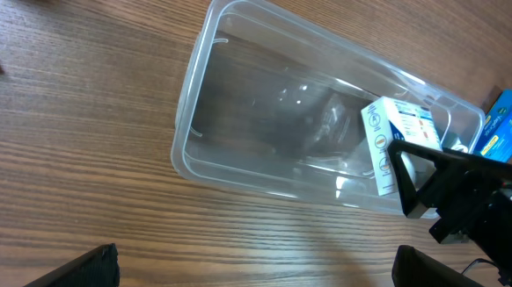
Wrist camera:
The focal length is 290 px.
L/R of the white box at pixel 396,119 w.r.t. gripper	Right.
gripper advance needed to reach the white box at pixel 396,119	226 mm.
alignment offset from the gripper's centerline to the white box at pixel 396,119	151 mm to the right, 26 mm down.
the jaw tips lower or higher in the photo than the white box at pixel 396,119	Lower.
